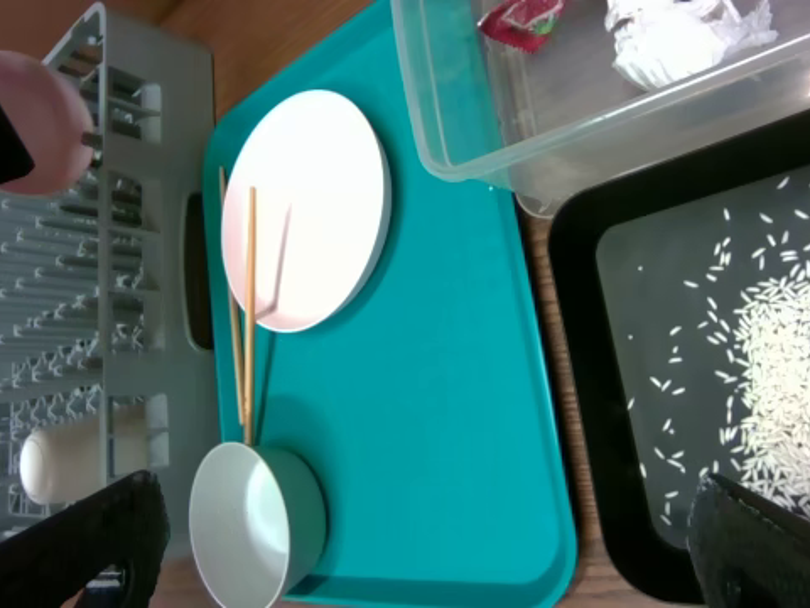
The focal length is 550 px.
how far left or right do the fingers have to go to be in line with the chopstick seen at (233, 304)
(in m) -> 0.171 left
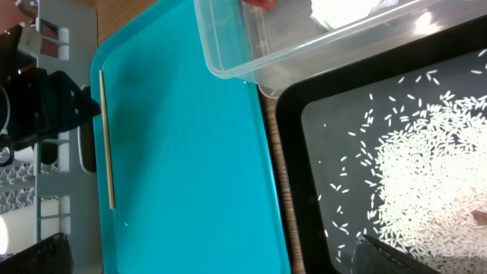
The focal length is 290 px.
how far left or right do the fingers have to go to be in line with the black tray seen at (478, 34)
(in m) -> 0.185 right
